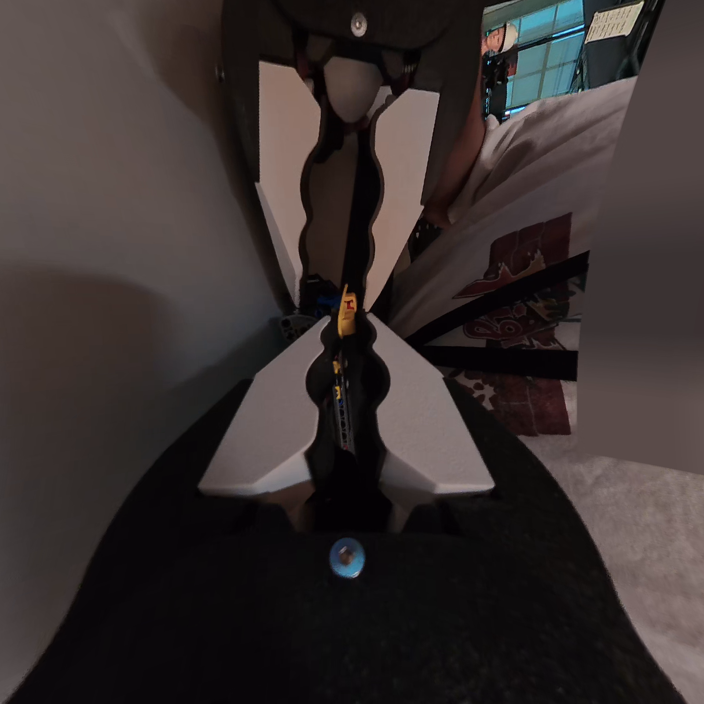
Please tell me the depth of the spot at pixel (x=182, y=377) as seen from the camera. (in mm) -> About 129 mm.
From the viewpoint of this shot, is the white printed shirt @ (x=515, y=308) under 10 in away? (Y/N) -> Y
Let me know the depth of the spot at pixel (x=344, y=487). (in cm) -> The spot at pixel (x=344, y=487) sits about 12.7 cm away.
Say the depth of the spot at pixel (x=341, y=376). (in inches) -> Approximately 4.9 in.
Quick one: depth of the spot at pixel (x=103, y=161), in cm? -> Around 10.0 cm.
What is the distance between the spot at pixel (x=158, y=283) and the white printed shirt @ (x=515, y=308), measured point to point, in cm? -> roughly 19.8 cm
